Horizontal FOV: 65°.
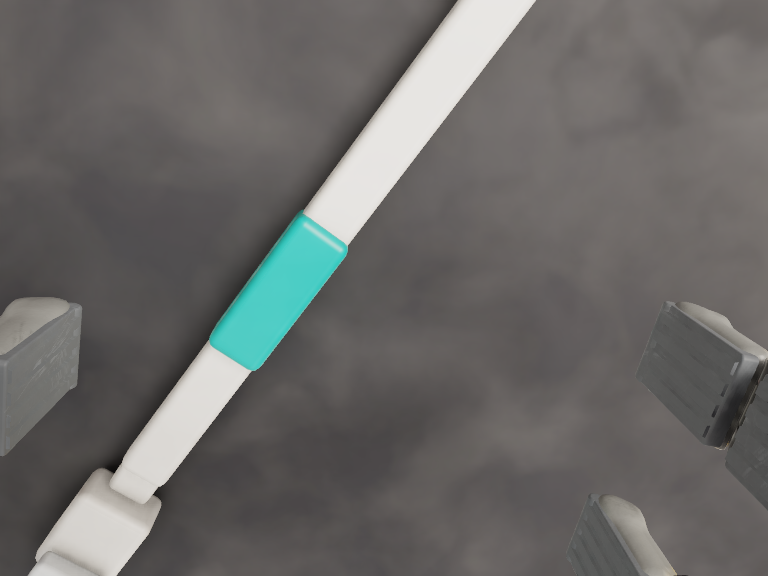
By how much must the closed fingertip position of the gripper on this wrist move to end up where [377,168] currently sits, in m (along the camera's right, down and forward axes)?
(0.004, -0.058, 0.025)

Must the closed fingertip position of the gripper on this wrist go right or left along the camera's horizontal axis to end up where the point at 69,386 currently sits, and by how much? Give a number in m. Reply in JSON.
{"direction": "left", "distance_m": 0.064}

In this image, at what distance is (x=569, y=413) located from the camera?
0.212 meters

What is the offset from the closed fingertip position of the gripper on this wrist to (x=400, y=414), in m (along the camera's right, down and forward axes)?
(0.012, 0.019, 0.064)

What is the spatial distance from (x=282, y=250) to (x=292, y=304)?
16 mm

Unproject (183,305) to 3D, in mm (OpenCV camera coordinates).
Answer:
(-63, 6, 192)

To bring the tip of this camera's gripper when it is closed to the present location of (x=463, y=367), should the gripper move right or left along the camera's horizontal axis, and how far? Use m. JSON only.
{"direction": "right", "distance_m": 0.033}

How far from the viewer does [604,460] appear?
219mm

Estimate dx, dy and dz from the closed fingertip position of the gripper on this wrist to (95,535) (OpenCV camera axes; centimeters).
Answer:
(-8.7, 5.5, 5.2)

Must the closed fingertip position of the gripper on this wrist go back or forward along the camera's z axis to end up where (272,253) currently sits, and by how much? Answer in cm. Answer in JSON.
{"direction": "forward", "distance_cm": 3.0}

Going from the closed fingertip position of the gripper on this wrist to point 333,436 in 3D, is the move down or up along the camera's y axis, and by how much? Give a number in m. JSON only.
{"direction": "down", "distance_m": 0.027}

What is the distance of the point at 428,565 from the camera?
23.0 cm

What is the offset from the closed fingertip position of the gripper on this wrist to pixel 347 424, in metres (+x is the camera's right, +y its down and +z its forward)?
(-0.006, 0.022, 0.064)

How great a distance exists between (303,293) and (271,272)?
0.036ft

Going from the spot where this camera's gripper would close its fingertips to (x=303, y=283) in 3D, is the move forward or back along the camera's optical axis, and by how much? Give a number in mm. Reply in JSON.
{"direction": "forward", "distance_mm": 31}

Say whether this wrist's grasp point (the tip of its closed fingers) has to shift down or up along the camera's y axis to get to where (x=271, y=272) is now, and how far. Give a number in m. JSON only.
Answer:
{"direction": "up", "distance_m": 0.029}

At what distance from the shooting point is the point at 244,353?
0.598 ft

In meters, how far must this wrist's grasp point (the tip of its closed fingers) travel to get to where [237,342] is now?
0.053

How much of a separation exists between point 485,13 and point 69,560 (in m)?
0.210

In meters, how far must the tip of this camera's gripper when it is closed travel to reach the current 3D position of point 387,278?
0.056
